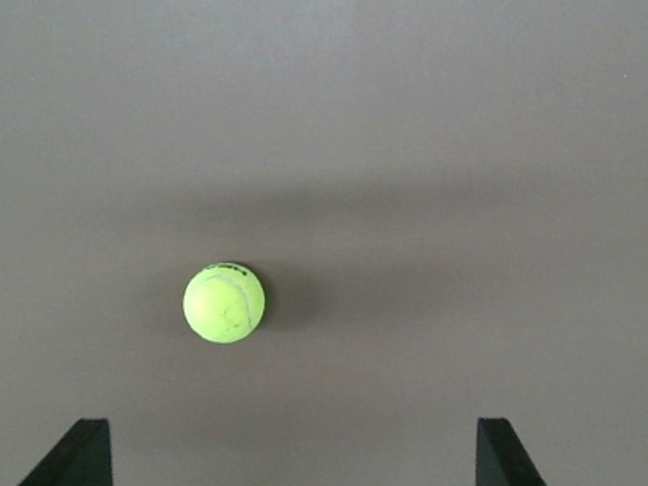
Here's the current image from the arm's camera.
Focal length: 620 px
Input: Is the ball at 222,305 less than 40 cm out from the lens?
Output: No
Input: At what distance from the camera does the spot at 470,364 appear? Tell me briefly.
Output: The camera sees the spot at 470,364 at a depth of 0.575 m.
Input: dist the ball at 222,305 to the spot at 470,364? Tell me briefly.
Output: The spot at 470,364 lies at a distance from the ball at 222,305 of about 0.239 m.
